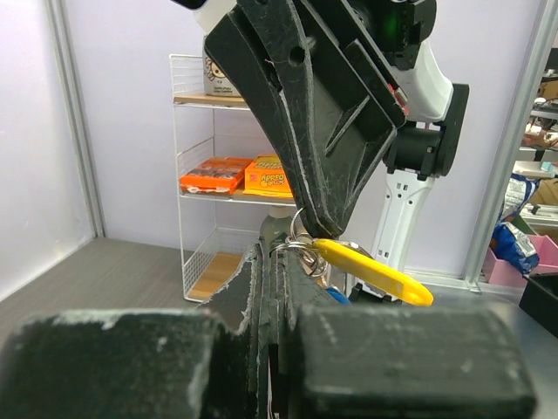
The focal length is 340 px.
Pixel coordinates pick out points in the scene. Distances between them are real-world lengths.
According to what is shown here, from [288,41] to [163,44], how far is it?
0.740 m

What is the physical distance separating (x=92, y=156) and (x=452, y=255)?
3.181ft

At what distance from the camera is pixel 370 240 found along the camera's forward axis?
2.831 feet

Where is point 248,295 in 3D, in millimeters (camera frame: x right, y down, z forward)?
(-8, 22, 88)

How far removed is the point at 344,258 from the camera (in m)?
0.132

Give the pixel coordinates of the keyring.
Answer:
(296,249)

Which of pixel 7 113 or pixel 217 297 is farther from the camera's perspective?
pixel 7 113

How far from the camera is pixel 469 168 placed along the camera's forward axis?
0.757 meters

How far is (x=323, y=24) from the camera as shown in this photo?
16.2 cm

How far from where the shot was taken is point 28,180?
30.29 inches

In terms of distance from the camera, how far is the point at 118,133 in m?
0.877

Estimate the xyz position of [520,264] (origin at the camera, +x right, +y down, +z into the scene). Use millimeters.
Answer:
(553, 121, 777)

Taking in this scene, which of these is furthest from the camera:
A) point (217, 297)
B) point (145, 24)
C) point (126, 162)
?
point (126, 162)

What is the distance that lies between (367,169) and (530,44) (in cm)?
70.6

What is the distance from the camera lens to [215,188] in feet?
2.027

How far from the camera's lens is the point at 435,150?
46.0cm

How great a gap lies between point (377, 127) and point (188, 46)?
713mm

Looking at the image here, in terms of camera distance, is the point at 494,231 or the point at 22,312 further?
the point at 494,231
